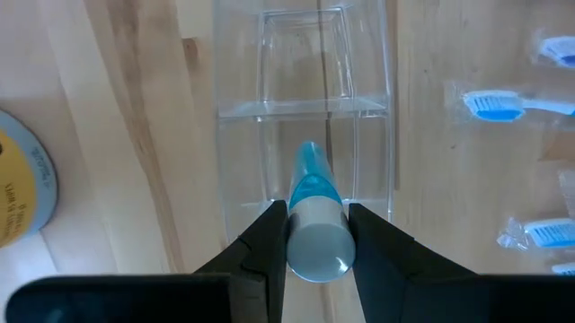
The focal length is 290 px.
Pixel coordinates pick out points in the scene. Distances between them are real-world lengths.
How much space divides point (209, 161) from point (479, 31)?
7.66 inches

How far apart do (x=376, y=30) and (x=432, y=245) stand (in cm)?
15.6

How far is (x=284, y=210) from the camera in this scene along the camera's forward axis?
98 mm

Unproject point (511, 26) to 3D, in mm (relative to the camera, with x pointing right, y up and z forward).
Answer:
(137, 85, 178)

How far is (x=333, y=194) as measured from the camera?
0.108 m

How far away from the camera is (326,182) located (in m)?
0.118

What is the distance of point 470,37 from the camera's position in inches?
7.08

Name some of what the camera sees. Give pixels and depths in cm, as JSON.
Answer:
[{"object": "toothbrushing station", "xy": [305, 117], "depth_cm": 19.3}]

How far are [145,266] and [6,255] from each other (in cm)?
11.8

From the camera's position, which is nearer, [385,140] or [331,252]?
[331,252]

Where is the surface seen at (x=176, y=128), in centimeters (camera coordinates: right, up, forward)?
(-7.9, 2.4, 20.1)

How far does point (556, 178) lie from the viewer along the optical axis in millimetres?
195

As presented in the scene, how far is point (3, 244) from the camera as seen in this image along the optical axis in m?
0.172

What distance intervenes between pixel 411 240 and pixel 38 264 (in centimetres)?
29.1

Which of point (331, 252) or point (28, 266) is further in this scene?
point (28, 266)

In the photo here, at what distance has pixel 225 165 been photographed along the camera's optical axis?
0.207 metres

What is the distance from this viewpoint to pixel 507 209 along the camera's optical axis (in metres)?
0.202
